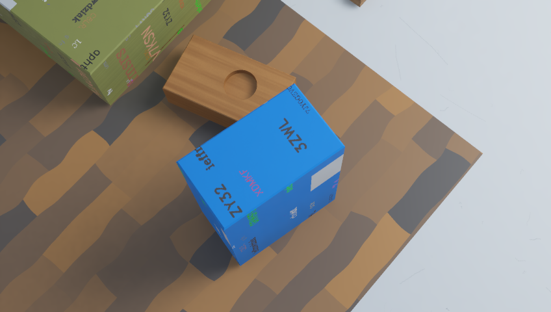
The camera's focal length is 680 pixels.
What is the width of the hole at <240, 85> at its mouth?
0.02 metres
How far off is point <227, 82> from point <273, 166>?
0.12 metres
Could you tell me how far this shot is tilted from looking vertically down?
19°
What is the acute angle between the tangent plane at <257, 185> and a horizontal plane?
0°
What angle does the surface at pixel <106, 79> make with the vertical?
0°
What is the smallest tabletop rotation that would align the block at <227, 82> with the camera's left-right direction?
26°
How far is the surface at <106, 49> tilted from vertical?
90°
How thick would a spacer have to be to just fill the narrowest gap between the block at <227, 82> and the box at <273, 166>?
0.01 metres
